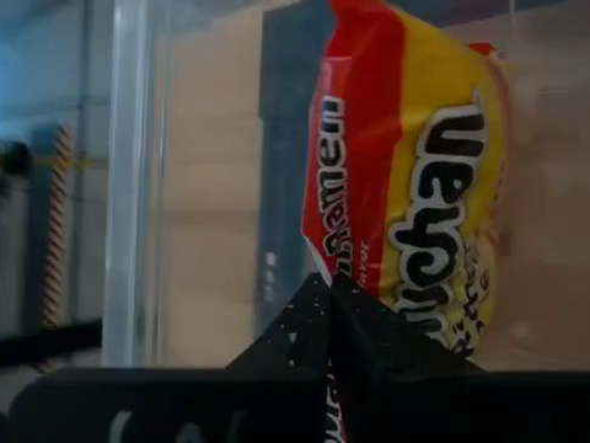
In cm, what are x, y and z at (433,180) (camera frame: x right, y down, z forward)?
(3.7, -1.1, 10.6)

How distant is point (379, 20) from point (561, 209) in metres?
0.116

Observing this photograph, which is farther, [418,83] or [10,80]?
[10,80]

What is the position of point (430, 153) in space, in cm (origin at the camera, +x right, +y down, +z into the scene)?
(3.6, -1.8, 10.5)

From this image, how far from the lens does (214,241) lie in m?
0.277

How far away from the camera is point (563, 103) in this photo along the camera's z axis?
0.160 metres

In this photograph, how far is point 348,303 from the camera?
0.276ft

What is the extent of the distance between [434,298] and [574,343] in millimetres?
93

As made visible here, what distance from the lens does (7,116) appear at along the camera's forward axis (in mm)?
2161

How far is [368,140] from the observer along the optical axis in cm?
10.2

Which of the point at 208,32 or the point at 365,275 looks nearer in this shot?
the point at 365,275

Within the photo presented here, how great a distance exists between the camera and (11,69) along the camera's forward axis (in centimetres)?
216.9

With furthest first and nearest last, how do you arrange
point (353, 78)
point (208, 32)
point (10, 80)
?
point (10, 80) > point (208, 32) > point (353, 78)

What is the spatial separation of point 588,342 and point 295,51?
0.202 meters

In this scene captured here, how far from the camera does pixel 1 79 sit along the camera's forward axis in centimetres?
219.3

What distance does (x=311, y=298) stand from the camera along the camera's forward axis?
87mm
